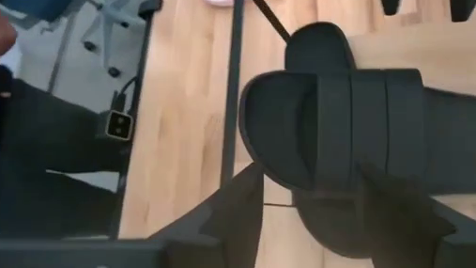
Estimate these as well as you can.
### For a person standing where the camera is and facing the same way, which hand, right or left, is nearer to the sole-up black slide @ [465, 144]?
Right.

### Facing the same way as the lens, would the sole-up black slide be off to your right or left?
Right.

